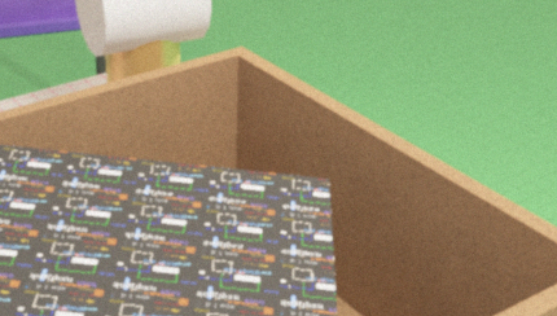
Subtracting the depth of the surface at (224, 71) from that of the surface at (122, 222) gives -0.219 meters.
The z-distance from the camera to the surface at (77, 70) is 2.759 meters.
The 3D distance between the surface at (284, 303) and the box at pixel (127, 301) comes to 0.094 meters.
